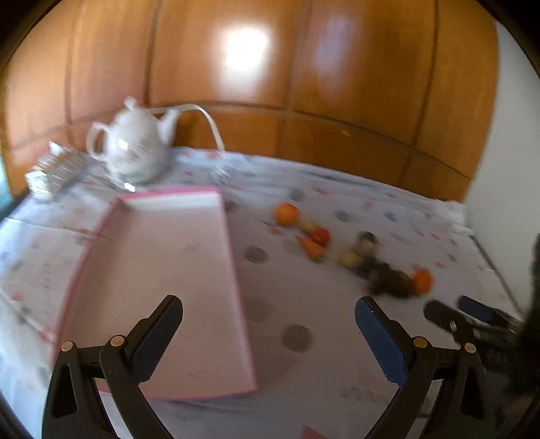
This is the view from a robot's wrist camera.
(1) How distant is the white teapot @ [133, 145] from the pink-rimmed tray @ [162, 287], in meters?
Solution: 0.302 m.
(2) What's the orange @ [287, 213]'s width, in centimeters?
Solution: 4.0 cm.
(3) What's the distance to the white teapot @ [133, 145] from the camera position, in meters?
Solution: 0.320 m.
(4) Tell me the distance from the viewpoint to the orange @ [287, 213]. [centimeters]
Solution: 31.4 cm.
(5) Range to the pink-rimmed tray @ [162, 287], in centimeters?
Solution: 20.2 cm.
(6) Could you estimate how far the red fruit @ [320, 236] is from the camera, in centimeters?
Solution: 29.5 cm.
